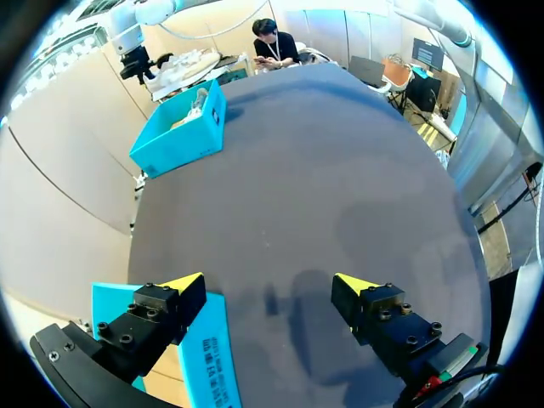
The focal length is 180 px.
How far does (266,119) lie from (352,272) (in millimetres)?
523

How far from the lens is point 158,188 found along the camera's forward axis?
1.702 ft

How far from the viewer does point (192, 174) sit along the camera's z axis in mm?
502

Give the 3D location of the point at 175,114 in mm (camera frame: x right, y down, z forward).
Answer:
(-455, -452, 690)

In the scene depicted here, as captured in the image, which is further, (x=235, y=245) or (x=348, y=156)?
(x=348, y=156)

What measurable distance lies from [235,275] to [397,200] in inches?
14.98

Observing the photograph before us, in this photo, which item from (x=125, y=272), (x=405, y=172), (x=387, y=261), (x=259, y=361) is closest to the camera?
(x=259, y=361)

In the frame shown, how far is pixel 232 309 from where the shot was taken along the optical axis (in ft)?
0.98

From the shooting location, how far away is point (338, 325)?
24.7 cm

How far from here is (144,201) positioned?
0.51 metres

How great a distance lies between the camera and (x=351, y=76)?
0.64 metres

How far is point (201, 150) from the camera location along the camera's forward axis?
50.5 centimetres

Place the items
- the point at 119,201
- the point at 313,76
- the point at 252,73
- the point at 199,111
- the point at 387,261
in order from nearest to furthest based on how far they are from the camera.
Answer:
the point at 387,261, the point at 199,111, the point at 313,76, the point at 119,201, the point at 252,73

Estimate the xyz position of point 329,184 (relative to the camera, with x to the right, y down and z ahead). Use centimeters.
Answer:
(13.2, -5.4, 38.5)

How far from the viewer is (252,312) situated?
0.952 feet

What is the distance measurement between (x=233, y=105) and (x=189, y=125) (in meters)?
0.34

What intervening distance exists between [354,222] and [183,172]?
50.3 centimetres

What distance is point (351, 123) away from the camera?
18.47 inches

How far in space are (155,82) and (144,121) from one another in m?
2.15

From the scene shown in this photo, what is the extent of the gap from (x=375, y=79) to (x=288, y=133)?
1.38m

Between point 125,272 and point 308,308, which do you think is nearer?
point 308,308

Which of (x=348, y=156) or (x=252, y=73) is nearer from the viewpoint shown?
(x=348, y=156)

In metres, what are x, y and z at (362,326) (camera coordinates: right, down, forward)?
(0.042, 0.054, 0.061)
